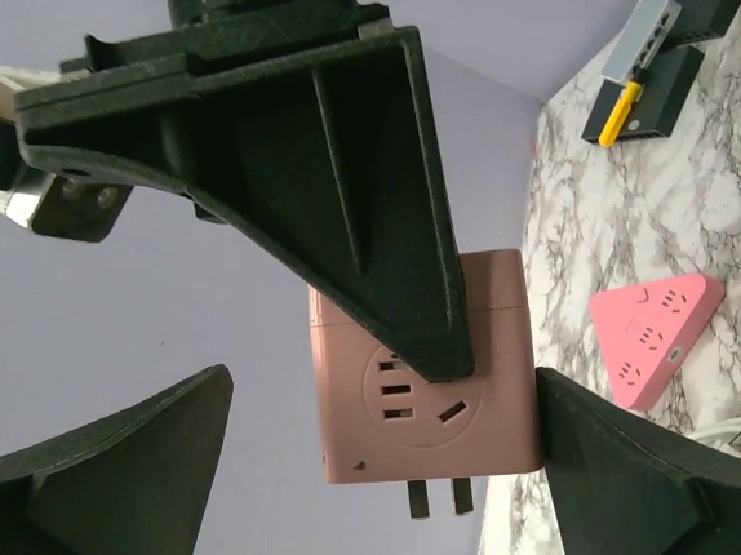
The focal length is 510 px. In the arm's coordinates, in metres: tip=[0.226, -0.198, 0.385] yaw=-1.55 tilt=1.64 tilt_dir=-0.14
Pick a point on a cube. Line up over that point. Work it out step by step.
Cube: pixel (431, 387)
Spot straight below the gripper: right of the image
Gap right in the image: about 0.016 m (as if seen from straight overhead; perspective puts the point's pixel left of the landing spot)
Gap up in the image: about -0.013 m
Image right, in the arm's axes = (cos(yaw), sin(yaw)) = (cos(-1.55), sin(-1.55)) = (0.021, -1.000)
Image up, in the arm's axes = (-sin(yaw), cos(yaw)) = (1.000, 0.021)
Move = gap right * image right + gap up * image up = 0.016 * (0.021, -1.000) + (-0.013) * (1.000, 0.021) = (-0.013, -0.016) m
New position = tip + move = (0.226, -0.198) + (-0.013, -0.016) = (0.213, -0.214) m
Length of the move = sqrt((-0.013)^2 + (-0.016)^2) = 0.021 m
Lined up already (within 0.02 m)? 0.021 >= 0.02, so no
